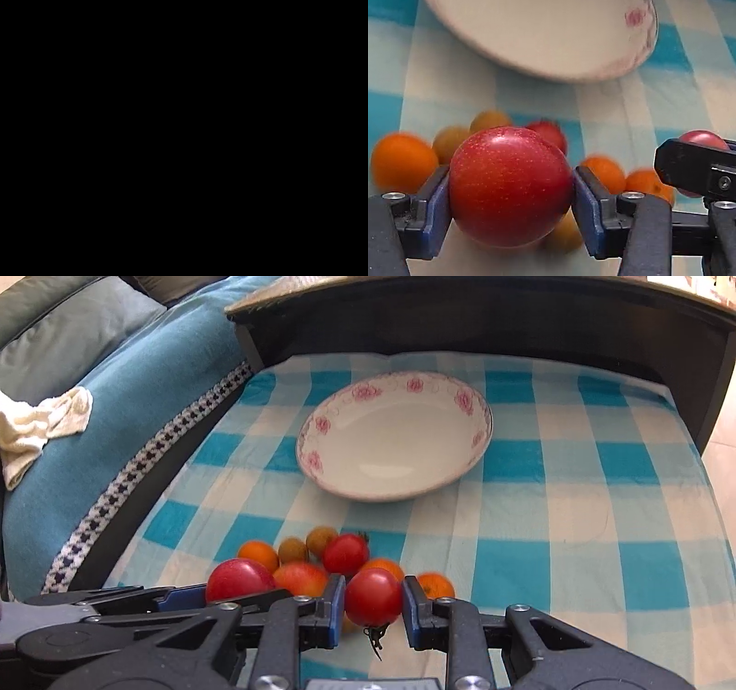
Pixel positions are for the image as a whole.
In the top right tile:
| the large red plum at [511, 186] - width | 40 millimeters. |
